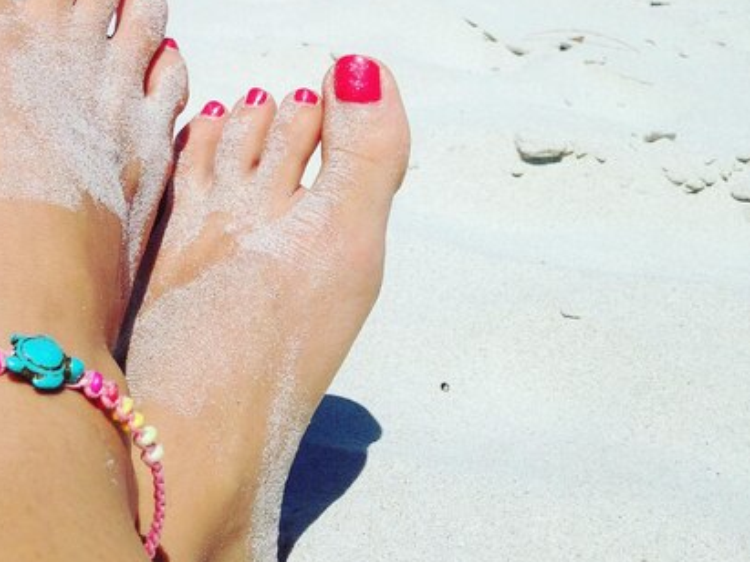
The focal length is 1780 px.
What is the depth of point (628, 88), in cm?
61.2
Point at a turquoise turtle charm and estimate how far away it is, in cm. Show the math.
Pixel: (42, 362)
Endpoints: (11, 343), (81, 378)
Span in the image = √((81 - 11)² + (378 - 343)²) = 78 px
Physical span ≈ 1.9 cm
Distance from the camera = focal length × physical span / span in the image = 1780 × 1.9 / 78 = 43.4 cm
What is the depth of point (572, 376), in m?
0.484
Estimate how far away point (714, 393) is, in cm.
47.5
